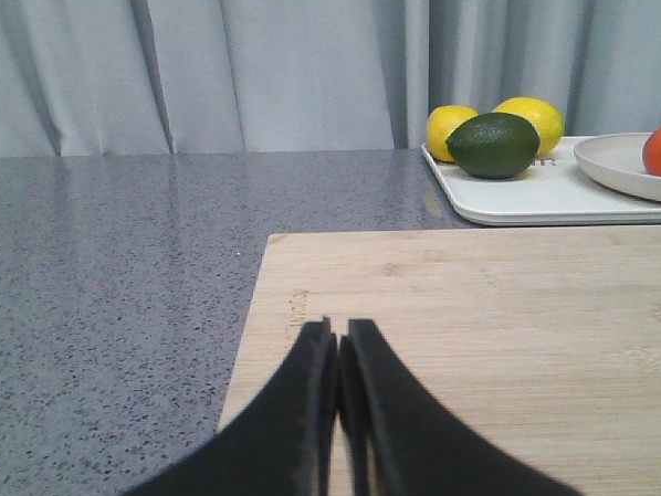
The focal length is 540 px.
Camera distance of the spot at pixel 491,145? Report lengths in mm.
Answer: 509 millimetres, roughly.
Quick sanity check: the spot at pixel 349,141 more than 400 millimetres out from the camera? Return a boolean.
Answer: true
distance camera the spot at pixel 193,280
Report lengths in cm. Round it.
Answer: It's about 36 centimetres away.
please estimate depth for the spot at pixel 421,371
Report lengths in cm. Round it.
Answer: It's about 24 centimetres away.
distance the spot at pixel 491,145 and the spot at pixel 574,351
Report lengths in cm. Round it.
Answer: Around 30 centimetres.
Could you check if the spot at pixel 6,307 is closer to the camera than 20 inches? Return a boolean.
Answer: true
